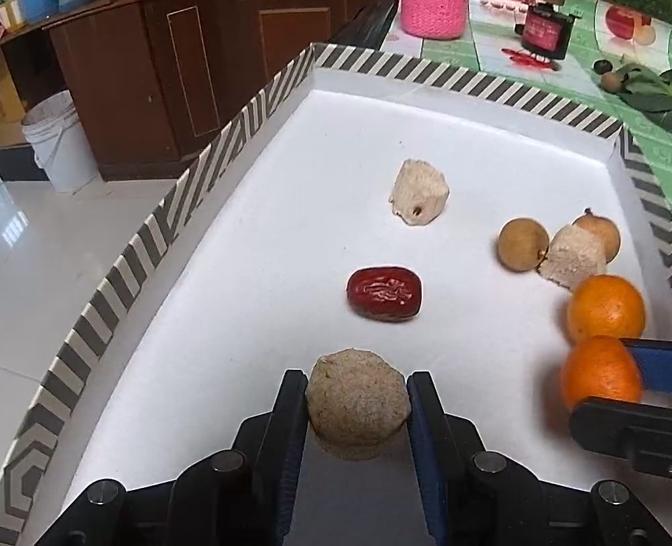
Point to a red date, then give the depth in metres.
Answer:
(384, 293), 0.148 metres

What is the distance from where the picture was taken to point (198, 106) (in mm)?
1342

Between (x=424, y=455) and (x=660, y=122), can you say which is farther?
(x=660, y=122)

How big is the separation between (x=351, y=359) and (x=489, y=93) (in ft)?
0.701

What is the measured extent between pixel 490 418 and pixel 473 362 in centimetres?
2.3

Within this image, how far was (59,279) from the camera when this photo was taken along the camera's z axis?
1178mm

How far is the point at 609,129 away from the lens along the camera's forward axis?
0.227m

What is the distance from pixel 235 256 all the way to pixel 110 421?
0.085m

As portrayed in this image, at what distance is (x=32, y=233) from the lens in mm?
1344

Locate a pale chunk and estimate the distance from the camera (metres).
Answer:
(420, 192), 0.181 metres

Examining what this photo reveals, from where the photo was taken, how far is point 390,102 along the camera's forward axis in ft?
0.863

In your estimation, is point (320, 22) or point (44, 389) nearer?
point (44, 389)

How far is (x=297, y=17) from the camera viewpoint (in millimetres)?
1127

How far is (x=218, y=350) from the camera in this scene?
0.146m

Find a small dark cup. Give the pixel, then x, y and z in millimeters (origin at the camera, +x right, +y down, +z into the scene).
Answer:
(548,32), at (237, -278, 371)

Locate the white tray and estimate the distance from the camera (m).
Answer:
(253, 116), 0.197 m

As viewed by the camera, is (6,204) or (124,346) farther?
(6,204)

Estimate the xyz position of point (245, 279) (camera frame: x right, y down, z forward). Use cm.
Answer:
(-3.7, 0.3, 16.7)

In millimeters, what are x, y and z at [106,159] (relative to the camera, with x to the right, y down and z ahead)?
(-914, -455, 1436)

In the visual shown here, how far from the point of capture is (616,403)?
93mm

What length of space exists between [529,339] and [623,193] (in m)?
0.143
